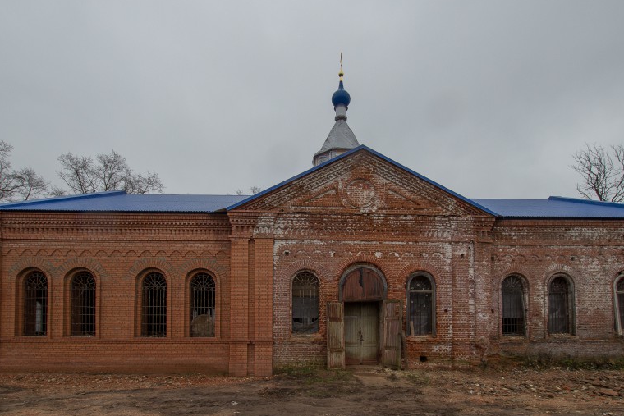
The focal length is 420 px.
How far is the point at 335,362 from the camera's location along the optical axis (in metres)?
11.7

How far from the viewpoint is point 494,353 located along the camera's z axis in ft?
40.4

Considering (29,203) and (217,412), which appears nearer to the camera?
(217,412)

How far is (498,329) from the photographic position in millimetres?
12608

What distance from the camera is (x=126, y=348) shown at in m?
12.0

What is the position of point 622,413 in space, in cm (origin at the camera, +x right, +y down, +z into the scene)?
(637, 421, 853)

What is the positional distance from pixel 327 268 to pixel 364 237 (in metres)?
1.41

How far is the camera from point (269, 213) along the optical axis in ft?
39.4

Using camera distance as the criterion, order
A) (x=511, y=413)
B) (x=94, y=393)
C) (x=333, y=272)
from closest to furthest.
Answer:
(x=511, y=413)
(x=94, y=393)
(x=333, y=272)

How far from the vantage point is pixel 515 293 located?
512 inches

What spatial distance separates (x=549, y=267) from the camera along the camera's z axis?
1288 cm

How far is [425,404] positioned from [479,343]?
12.1 feet

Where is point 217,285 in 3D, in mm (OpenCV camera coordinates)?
(-2737, 2258, 12252)

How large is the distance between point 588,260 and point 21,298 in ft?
55.6

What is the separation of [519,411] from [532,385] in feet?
7.67

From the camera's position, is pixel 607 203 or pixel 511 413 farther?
pixel 607 203

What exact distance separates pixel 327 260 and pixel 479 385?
5.06m

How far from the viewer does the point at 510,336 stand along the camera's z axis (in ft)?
41.9

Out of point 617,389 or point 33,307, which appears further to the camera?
point 33,307

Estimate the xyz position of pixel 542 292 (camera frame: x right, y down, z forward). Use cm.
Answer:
(706, 259, 1284)

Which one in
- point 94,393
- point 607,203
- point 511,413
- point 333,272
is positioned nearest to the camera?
point 511,413

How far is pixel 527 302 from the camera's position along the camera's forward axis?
12831mm

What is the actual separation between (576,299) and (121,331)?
44.5 ft
